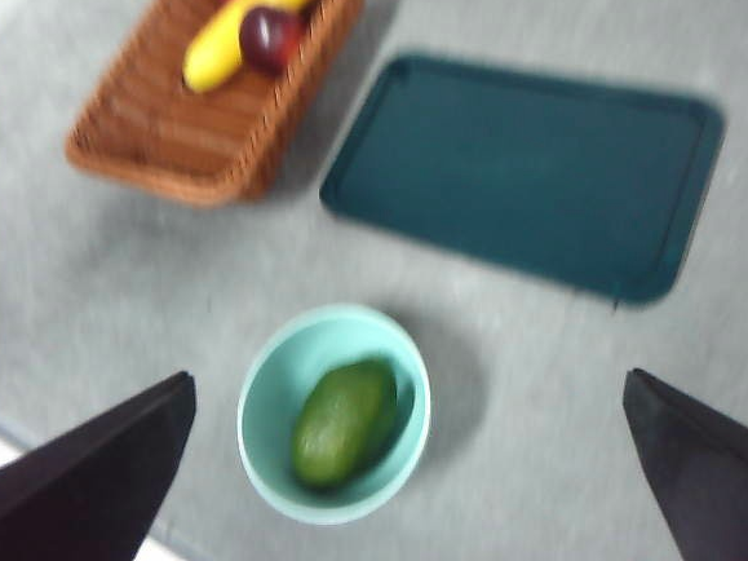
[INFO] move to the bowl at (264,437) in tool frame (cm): 9.0 to the left, 16.5 down, 18.9 forward
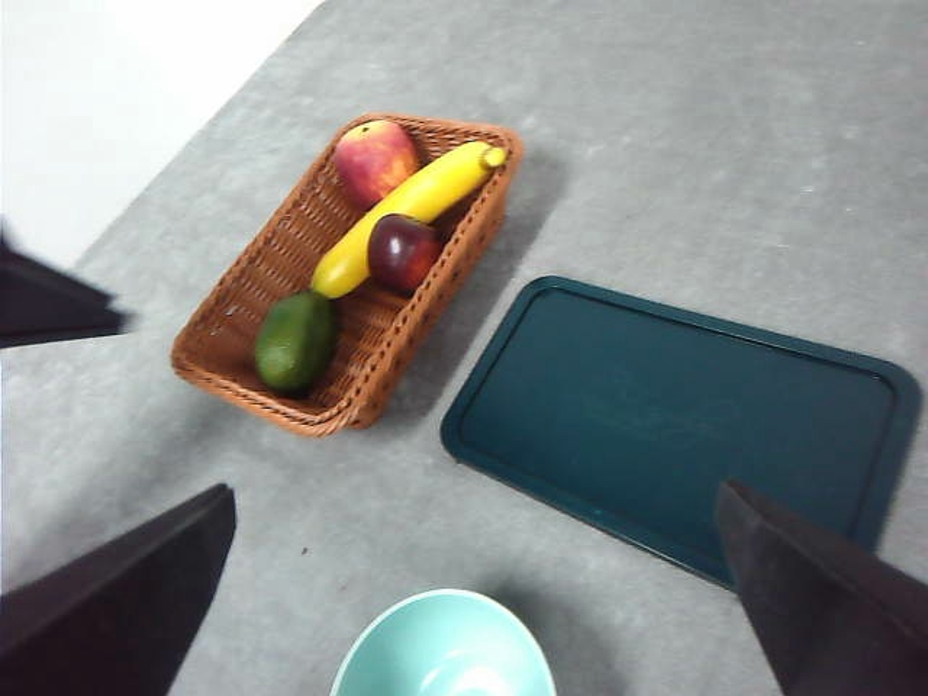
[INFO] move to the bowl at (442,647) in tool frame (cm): 1.9 to the left, 22.5 down, 18.5 forward
